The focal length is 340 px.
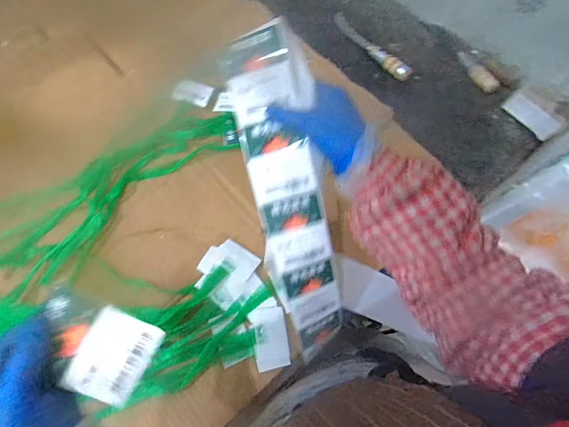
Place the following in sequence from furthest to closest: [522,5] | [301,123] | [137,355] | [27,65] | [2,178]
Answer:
1. [522,5]
2. [27,65]
3. [2,178]
4. [301,123]
5. [137,355]

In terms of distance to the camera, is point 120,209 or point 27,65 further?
point 27,65

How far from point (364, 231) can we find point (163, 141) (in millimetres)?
361

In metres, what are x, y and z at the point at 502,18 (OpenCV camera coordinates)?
(0.418, -0.377, 0.665)

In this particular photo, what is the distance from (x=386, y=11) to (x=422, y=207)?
56.6 centimetres

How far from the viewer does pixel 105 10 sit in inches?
24.60

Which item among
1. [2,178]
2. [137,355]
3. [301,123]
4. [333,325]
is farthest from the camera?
[2,178]

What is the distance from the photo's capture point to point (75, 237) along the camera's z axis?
0.452 m

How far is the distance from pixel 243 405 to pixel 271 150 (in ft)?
0.994

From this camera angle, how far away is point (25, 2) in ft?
2.024

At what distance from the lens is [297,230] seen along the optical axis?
360 millimetres

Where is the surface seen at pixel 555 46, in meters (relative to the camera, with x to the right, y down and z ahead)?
(0.454, -0.281, 0.589)

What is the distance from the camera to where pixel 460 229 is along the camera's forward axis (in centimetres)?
30.0

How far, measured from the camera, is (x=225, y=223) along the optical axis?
0.486 metres

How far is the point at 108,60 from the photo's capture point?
57.4 cm

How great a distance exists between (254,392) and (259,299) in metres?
0.108

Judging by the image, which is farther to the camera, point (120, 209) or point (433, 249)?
point (120, 209)

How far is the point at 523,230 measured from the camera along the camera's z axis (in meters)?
0.503

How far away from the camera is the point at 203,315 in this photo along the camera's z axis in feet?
1.415

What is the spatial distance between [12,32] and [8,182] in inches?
12.28

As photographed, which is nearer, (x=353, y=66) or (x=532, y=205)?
(x=532, y=205)

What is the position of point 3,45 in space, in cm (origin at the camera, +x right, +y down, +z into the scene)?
(-50.6, -30.2, 56.7)

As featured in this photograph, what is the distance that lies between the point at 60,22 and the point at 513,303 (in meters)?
0.814
